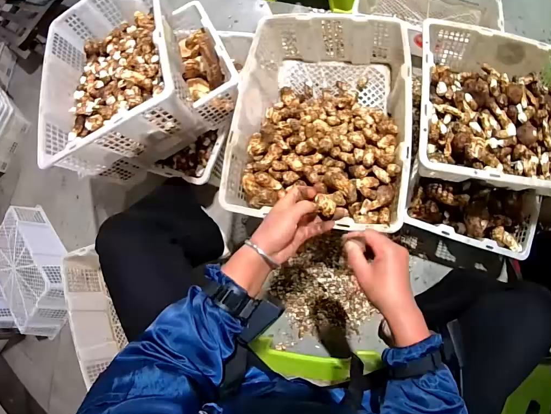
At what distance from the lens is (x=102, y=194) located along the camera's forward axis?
1.14 meters

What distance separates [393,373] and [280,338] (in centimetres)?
56.0

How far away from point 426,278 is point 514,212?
0.980 feet

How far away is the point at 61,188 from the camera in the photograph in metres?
1.21

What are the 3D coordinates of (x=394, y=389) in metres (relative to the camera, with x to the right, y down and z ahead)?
(0.154, 0.242, 0.370)

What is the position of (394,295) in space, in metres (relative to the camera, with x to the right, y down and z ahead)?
(0.150, 0.115, 0.396)

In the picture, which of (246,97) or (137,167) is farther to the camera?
(137,167)

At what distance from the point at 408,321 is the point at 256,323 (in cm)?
20.1

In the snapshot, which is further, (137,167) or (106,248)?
(137,167)

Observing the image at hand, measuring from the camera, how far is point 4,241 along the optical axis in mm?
1045

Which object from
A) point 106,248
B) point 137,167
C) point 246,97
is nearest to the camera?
point 106,248

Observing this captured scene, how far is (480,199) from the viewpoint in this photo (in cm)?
71.9

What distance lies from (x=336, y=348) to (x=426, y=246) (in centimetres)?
37.0

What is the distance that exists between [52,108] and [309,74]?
676 millimetres

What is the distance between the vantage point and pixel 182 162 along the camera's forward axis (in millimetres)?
908

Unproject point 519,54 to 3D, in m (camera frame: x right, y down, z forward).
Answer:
(0.609, -0.344, 0.594)

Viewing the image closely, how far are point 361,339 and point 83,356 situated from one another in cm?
84.0

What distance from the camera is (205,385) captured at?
0.37 meters

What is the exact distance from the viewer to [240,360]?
494 mm

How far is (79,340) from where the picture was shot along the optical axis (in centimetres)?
85.4

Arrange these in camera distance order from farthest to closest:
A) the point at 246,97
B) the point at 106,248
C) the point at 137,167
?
the point at 137,167 → the point at 246,97 → the point at 106,248

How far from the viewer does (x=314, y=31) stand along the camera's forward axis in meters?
0.75
